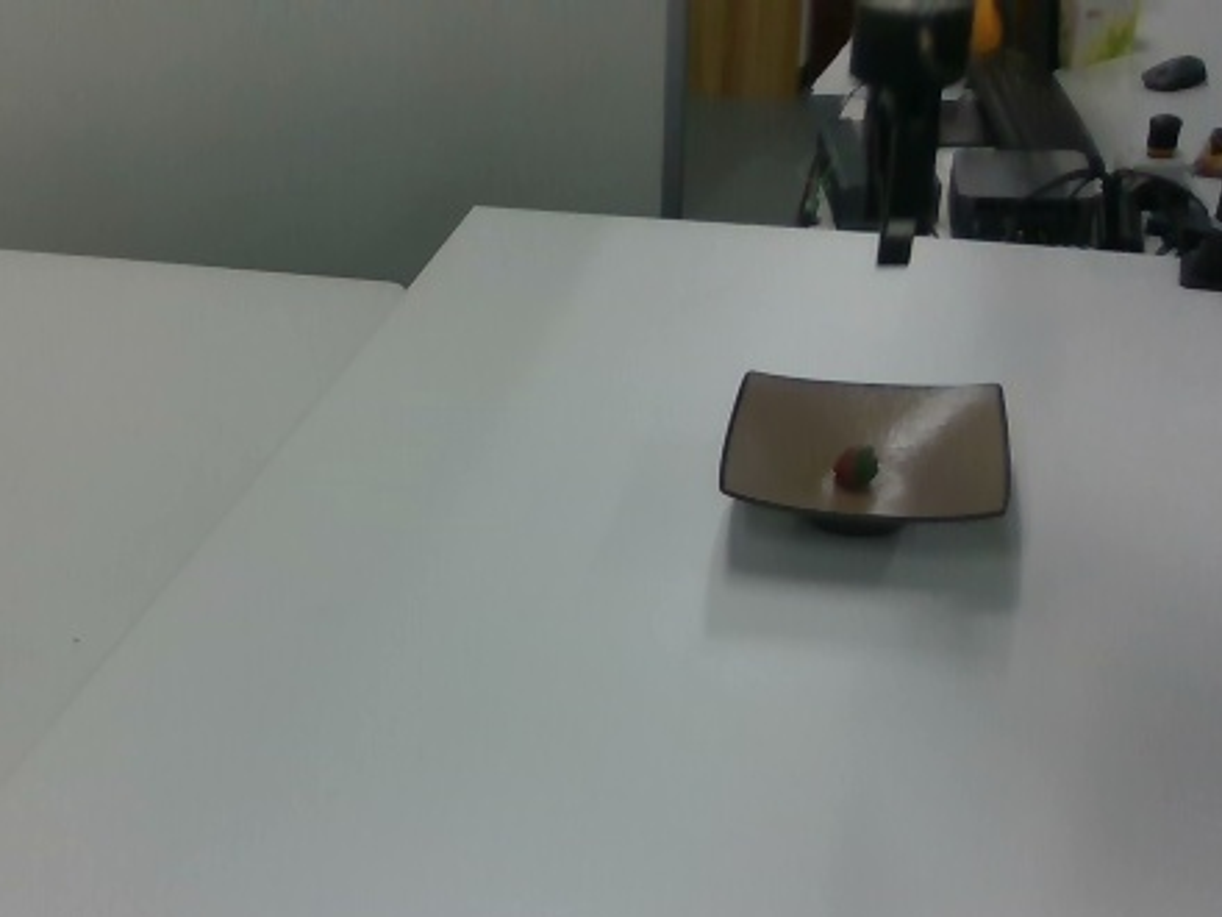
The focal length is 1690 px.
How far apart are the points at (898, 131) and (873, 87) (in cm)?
3.3
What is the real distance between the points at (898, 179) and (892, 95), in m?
0.06
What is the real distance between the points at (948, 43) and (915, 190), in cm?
9.2
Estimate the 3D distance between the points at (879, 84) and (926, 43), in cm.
3.8
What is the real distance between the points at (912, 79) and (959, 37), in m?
0.04
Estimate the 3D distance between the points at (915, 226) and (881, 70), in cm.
10.2
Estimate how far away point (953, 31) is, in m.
1.10
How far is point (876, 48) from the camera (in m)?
1.10
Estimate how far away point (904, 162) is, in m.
1.10
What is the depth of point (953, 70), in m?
1.10
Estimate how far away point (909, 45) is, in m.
1.09
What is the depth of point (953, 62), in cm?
109.9
